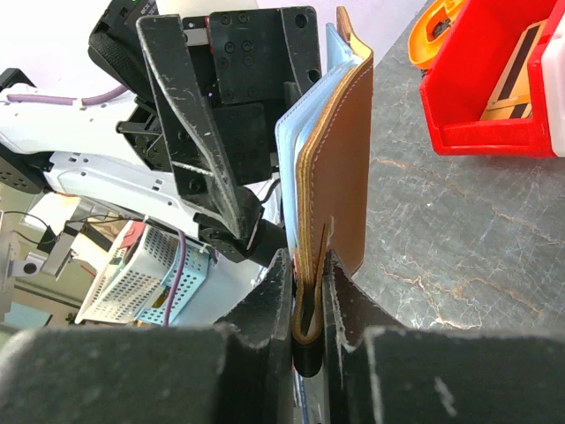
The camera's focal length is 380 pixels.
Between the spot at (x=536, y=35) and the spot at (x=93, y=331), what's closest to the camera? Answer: the spot at (x=93, y=331)
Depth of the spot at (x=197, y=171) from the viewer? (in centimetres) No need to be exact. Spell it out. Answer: twenty-two centimetres
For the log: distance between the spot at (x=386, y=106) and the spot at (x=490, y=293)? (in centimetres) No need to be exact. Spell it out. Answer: thirty-five centimetres
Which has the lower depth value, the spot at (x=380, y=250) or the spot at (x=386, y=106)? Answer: the spot at (x=380, y=250)
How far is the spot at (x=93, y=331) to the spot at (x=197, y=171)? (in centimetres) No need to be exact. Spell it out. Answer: nineteen centimetres
